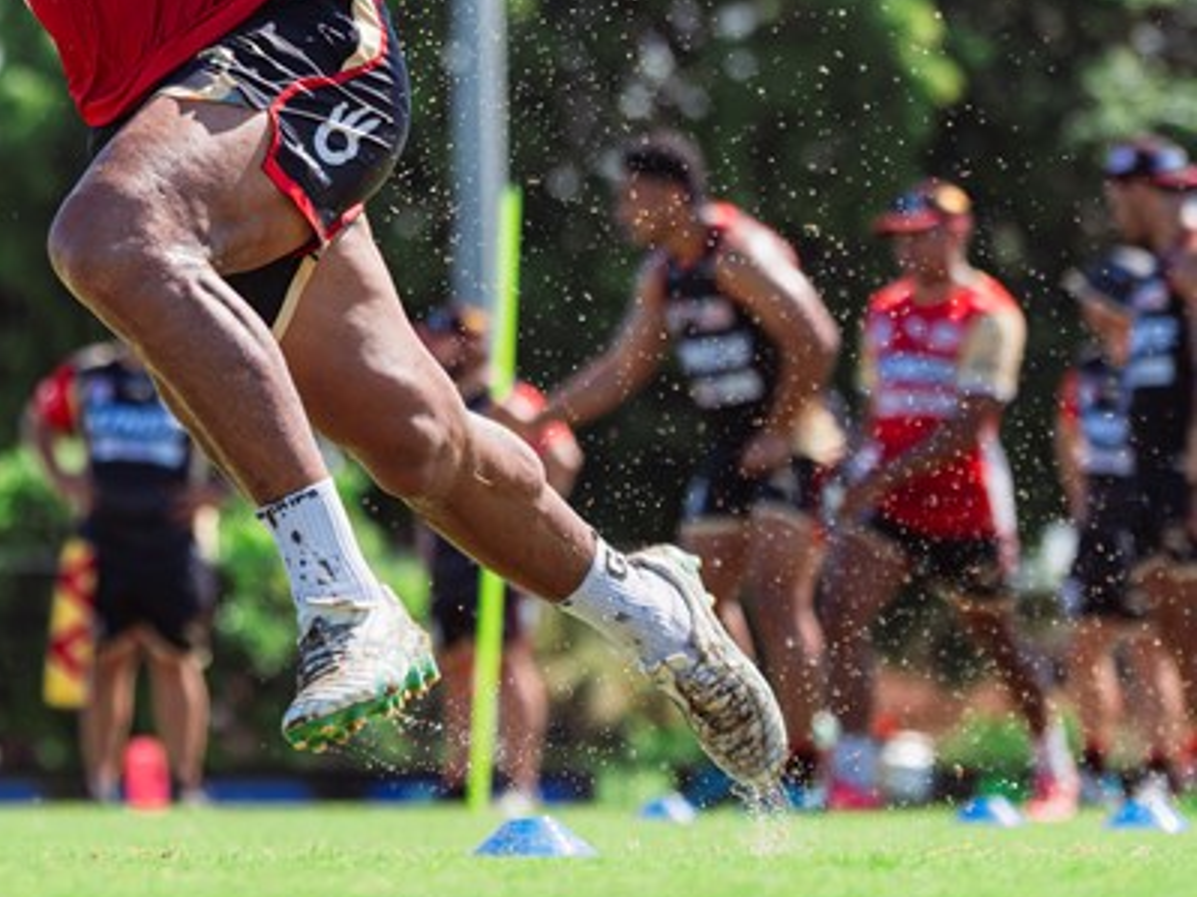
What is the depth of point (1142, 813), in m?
8.703
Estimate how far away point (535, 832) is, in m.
6.855
